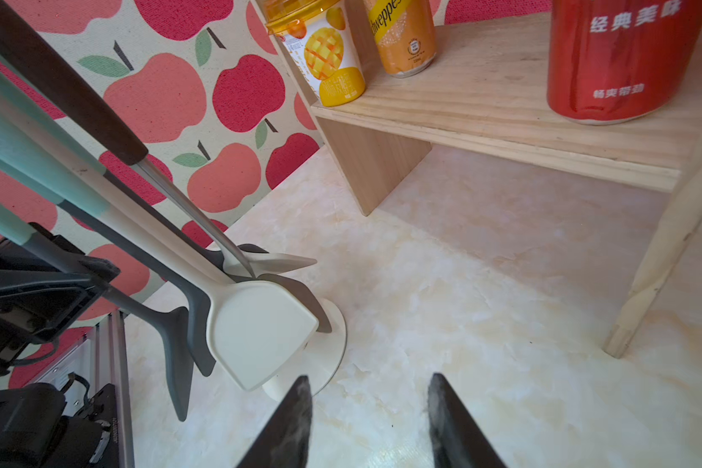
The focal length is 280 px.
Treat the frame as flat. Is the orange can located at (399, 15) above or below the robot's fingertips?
above

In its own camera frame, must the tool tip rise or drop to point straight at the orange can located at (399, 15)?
up

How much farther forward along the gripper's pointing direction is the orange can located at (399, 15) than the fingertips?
0.280 m

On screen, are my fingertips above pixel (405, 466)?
yes

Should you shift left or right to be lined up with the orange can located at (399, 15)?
right

